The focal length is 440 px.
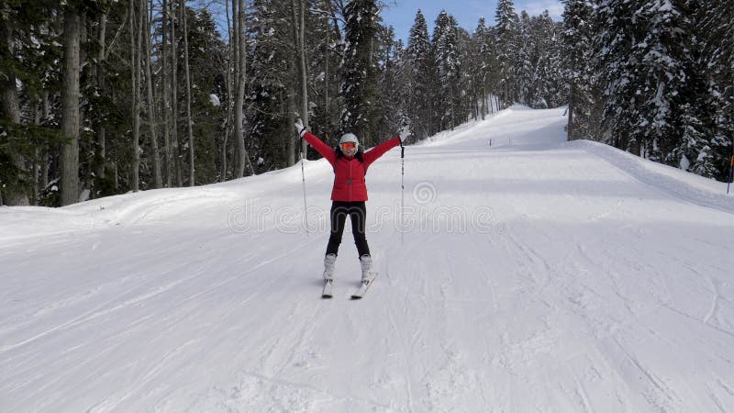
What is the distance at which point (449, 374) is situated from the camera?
10.7ft

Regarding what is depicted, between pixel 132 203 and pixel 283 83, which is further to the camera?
pixel 283 83

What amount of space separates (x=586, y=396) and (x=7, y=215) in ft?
32.9

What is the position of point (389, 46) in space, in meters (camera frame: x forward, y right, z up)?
(53.41, 2.75, 19.59)

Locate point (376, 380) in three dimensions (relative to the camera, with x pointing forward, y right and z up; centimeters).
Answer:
(321, 7, -128)

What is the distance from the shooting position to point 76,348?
152 inches

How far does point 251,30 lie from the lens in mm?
29047

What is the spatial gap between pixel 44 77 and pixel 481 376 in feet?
48.4

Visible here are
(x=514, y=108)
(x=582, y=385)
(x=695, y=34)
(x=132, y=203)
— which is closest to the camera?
(x=582, y=385)

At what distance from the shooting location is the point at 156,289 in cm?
548

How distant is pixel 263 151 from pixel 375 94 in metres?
9.77

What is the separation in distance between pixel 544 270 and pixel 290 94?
22.5m

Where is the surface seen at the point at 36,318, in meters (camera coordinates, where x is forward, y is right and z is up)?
(4.58, -3.47, -1.17)

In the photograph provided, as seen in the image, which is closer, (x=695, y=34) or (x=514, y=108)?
(x=695, y=34)

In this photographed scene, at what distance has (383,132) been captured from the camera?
5766cm

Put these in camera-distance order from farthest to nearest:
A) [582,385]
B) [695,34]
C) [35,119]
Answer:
[695,34] → [35,119] → [582,385]

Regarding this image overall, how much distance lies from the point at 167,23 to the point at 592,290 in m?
25.2

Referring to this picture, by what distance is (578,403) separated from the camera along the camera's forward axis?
9.42ft

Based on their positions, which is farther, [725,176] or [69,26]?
[725,176]

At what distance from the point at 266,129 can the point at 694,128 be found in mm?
26685

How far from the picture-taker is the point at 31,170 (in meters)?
21.9

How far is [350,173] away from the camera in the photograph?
537 centimetres

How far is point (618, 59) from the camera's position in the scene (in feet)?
83.3
